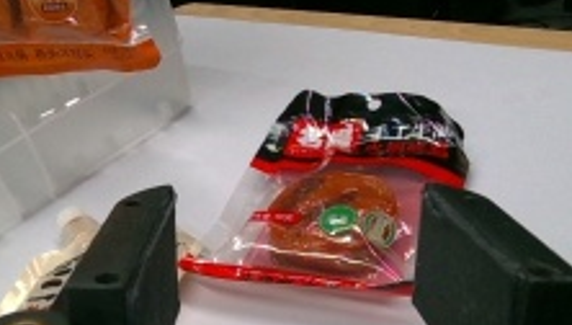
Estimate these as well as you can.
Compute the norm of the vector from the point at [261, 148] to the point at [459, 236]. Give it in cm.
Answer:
Roughly 24.8 centimeters.
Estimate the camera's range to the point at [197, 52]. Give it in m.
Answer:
Its depth is about 0.530 meters.
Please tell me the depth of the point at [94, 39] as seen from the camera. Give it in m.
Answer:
Its depth is about 0.357 meters.
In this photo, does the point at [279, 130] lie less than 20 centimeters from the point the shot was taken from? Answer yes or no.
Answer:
No
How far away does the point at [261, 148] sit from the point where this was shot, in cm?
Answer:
The depth is 32.9 centimeters.
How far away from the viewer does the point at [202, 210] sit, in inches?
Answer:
It's 12.4 inches away.
